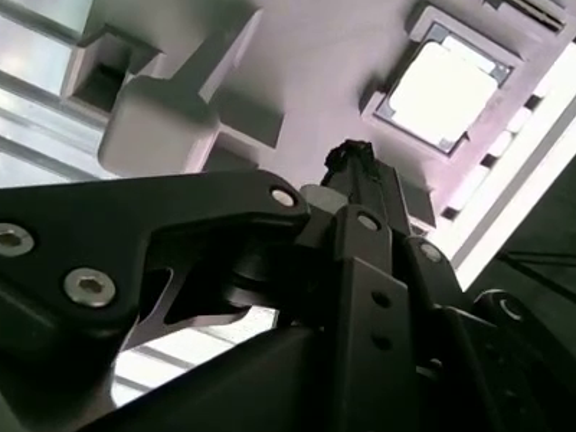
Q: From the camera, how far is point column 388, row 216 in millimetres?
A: about 141 millimeters
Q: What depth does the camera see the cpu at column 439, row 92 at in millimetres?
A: about 279 millimeters
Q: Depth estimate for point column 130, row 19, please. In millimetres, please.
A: about 291 millimeters
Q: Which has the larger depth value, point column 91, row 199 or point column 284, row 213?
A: point column 284, row 213
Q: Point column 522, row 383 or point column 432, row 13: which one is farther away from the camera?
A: point column 432, row 13
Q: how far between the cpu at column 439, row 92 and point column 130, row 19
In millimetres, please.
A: about 159 millimeters
